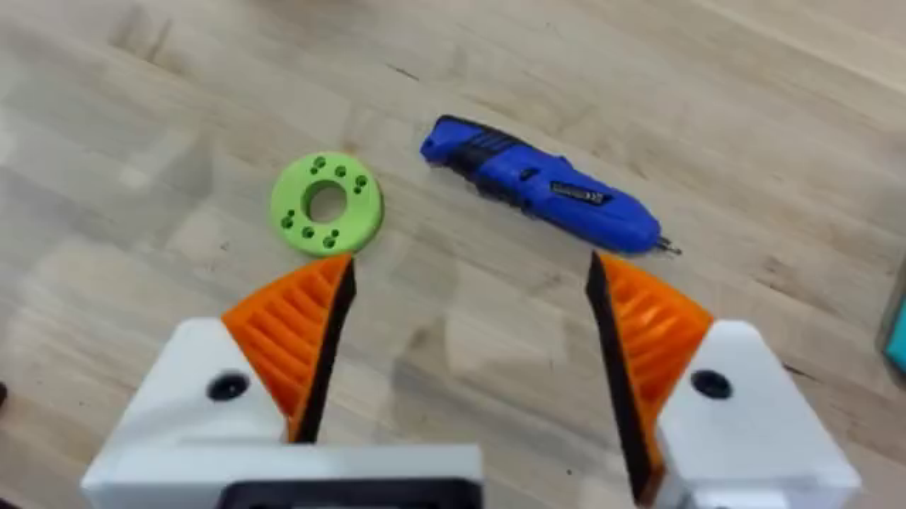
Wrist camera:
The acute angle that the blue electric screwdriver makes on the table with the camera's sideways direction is 26°.
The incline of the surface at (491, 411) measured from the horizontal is 0°.
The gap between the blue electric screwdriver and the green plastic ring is 1.7 in.
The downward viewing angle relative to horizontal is 79°.
